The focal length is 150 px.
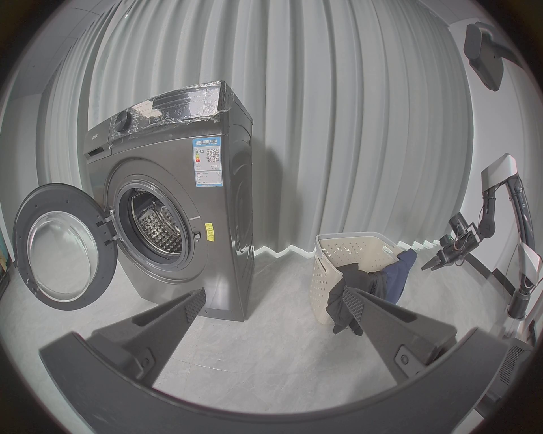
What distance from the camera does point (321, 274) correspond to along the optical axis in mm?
533

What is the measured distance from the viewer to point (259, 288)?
2.539 ft

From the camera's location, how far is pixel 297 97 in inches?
26.92

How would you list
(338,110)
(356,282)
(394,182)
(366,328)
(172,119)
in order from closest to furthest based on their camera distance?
(366,328), (172,119), (356,282), (338,110), (394,182)

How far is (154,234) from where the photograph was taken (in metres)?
0.557

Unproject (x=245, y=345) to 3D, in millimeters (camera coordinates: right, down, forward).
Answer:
(-104, 535, 476)

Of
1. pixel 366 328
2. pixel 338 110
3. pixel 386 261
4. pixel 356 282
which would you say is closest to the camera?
pixel 366 328

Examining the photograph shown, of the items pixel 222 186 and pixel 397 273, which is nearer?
pixel 222 186

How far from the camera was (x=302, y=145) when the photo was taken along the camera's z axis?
0.837 metres

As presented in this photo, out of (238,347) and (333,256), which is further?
(333,256)

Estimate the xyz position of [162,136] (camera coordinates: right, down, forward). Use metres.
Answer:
(-0.259, -0.192, 0.270)

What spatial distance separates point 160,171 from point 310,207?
829 mm

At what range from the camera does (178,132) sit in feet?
0.881

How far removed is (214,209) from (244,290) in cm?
39.3

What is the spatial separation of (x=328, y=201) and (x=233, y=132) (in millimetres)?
799

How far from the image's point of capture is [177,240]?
0.622 metres

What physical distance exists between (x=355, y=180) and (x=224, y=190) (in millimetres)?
925

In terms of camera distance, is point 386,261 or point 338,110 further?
point 338,110

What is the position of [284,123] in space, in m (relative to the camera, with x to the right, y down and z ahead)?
(0.073, -0.506, 0.708)

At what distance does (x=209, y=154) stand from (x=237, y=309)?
0.556 m

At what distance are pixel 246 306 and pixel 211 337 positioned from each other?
215 millimetres

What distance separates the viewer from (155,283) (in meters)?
0.492

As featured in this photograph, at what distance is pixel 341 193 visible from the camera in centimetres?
88.3
